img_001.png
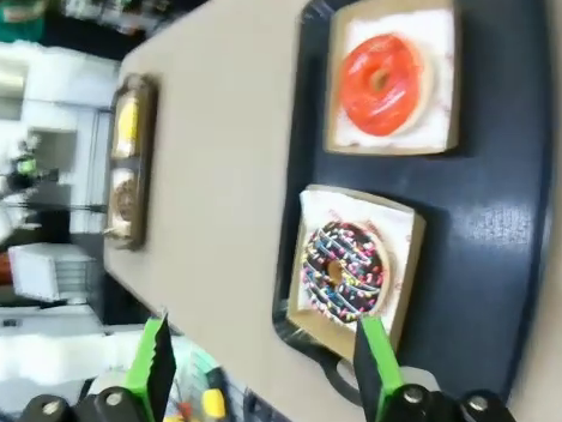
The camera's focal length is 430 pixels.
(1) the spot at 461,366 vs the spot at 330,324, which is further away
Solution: spot at 330,324
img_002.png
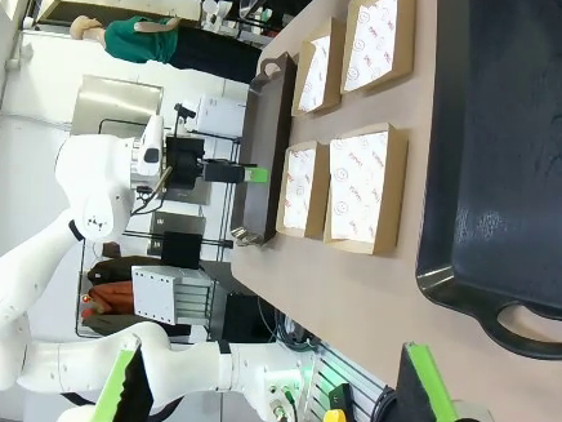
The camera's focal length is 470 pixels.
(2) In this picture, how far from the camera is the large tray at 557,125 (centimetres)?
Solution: 30.2
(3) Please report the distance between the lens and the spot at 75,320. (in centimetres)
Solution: 418.5
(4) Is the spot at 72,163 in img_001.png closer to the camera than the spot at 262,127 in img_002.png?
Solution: No.
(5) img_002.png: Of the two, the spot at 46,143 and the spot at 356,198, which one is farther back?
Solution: spot at 46,143
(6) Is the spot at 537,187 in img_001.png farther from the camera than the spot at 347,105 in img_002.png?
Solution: No.
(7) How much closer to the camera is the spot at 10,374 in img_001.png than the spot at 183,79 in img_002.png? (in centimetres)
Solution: 354.5
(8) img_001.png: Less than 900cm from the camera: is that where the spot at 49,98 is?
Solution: Yes.
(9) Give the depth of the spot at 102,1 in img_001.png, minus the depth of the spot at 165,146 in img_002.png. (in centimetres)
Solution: 194.7
